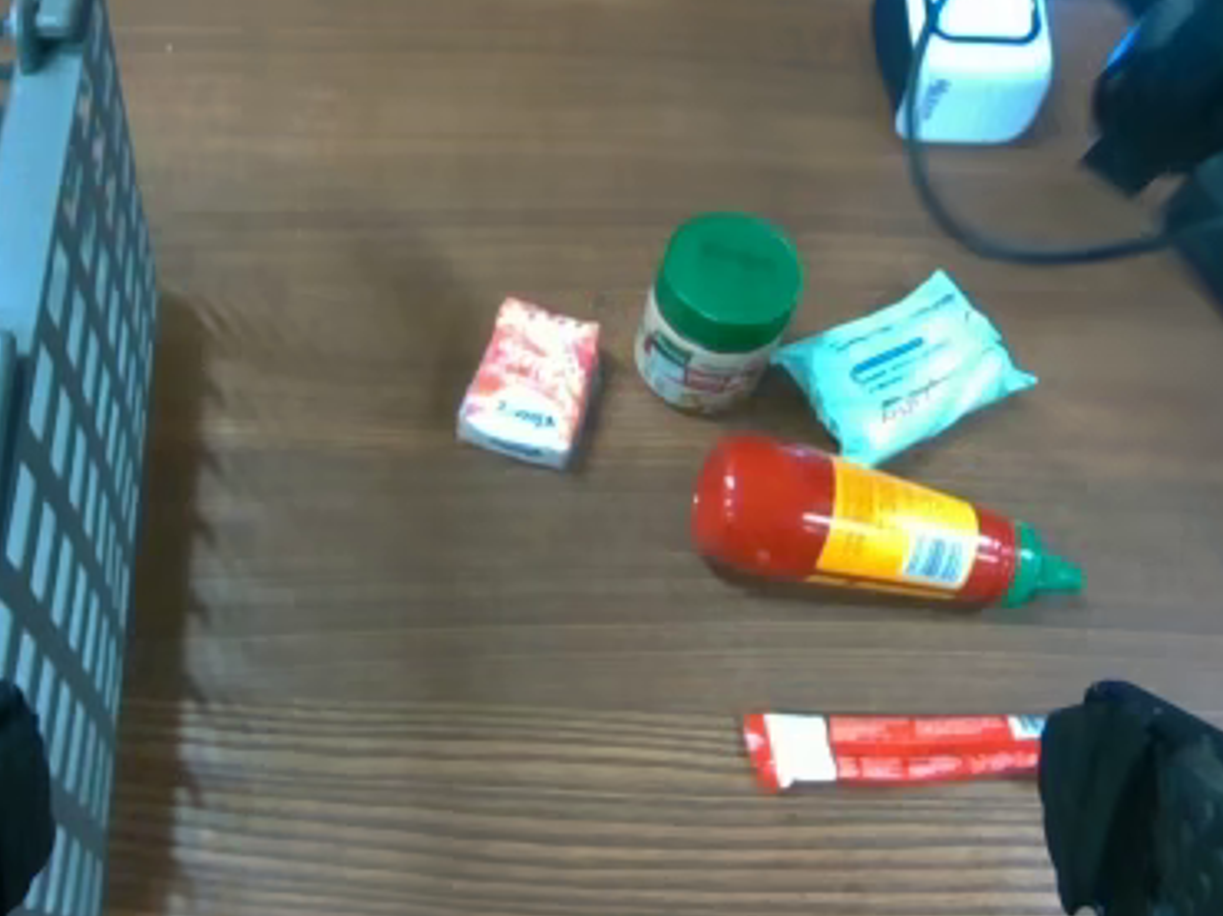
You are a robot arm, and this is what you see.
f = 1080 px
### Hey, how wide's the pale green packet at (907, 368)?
2.7 inches.

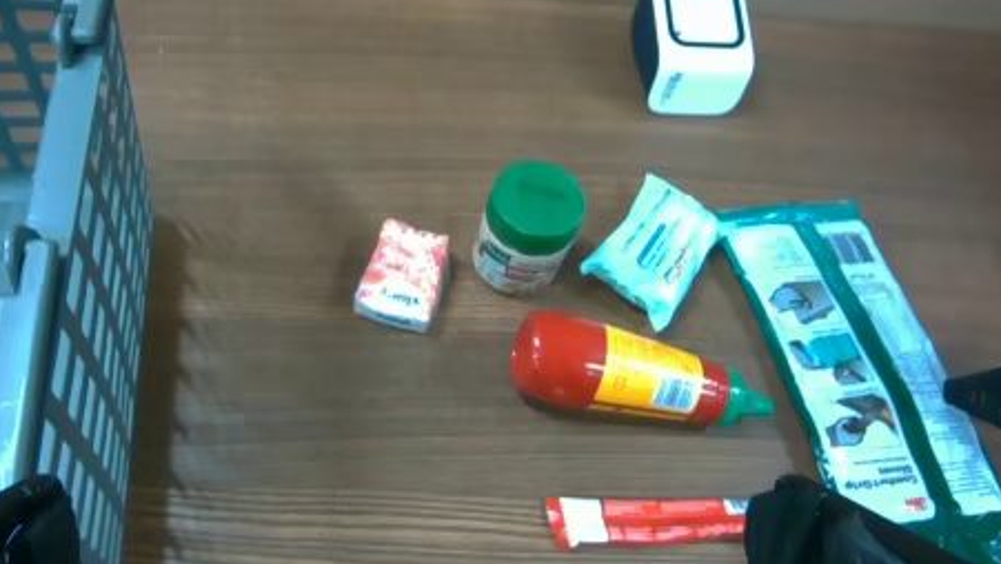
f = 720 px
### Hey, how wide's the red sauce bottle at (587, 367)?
2.0 inches.

